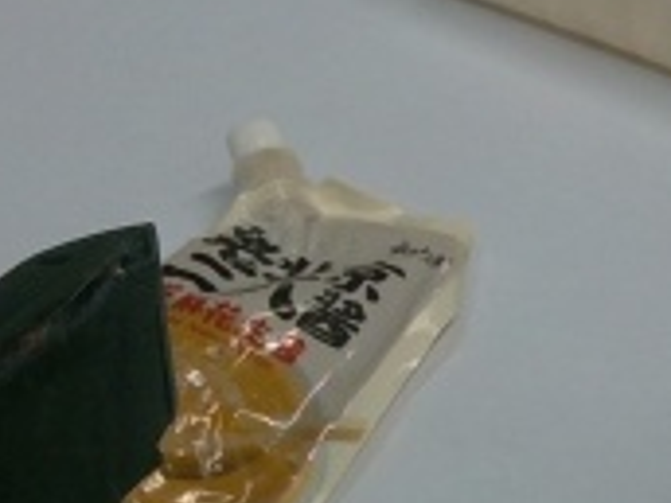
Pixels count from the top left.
Query: distance from camera to the pouch at pixel (x=255, y=368)?
Result: Around 21.3 centimeters
Query: Pixel (x=52, y=64) is how far from pixel (x=353, y=403)?
Result: Around 23.8 centimeters
Query: How far off is pixel (x=197, y=438) from whoever took this picture?
Result: Around 20.1 centimeters
Query: Along the viewing direction, how far away is pixel (x=411, y=501)?
Result: Around 20.0 centimeters
